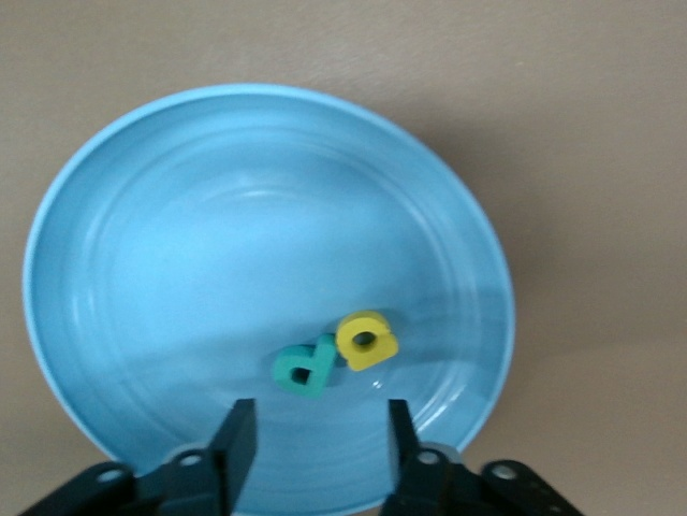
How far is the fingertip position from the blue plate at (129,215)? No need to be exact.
Estimated at 11 centimetres.
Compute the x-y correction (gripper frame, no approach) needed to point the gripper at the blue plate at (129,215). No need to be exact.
It's 8 centimetres to the left and 8 centimetres up in the gripper's frame.
